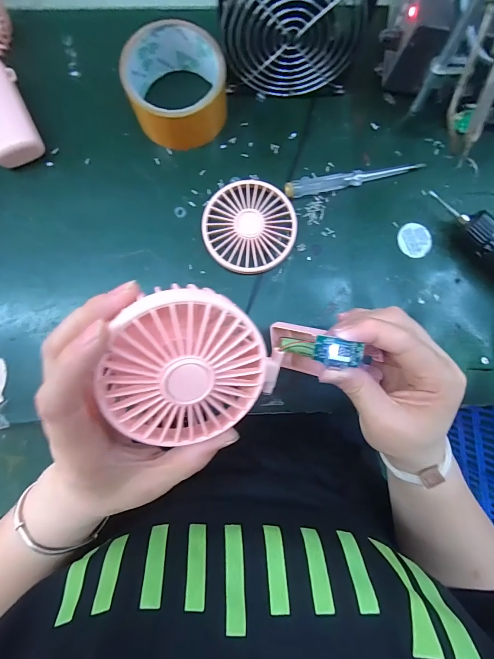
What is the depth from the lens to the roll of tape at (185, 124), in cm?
29.8
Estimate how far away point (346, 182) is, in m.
0.306
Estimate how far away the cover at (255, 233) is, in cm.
30.9
